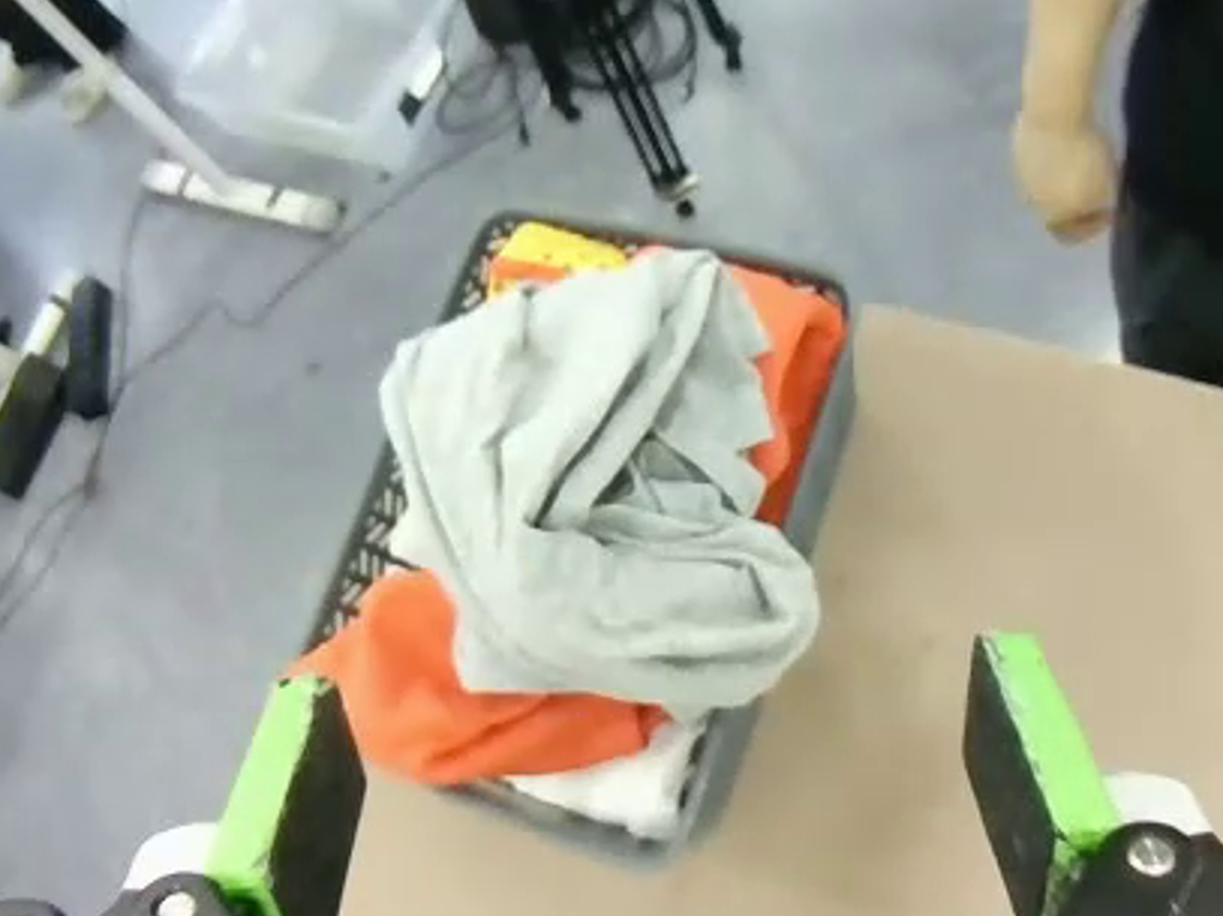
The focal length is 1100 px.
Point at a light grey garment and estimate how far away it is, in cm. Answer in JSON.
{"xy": [578, 421], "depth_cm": 39.2}
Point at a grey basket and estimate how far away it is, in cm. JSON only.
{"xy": [365, 554], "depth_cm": 54.9}
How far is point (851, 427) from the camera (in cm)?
62.9
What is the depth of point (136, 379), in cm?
186.7
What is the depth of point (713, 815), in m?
0.563
